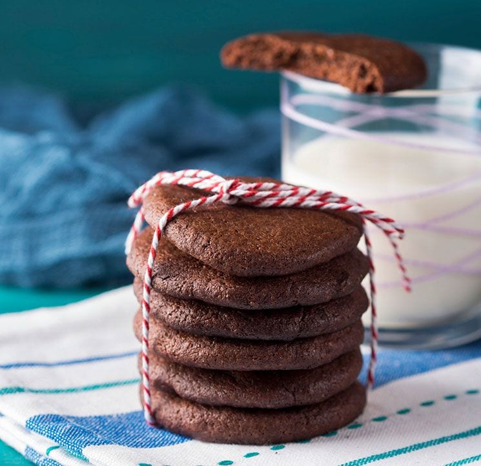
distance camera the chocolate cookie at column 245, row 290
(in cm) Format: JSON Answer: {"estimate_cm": 41.0}
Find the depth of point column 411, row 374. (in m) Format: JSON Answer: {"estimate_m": 0.490}
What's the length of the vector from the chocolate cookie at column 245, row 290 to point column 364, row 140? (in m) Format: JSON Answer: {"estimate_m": 0.118}
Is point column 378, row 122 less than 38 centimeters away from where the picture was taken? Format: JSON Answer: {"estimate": false}
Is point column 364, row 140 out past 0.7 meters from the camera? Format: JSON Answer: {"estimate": false}
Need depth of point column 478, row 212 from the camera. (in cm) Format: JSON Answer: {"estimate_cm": 50.5}
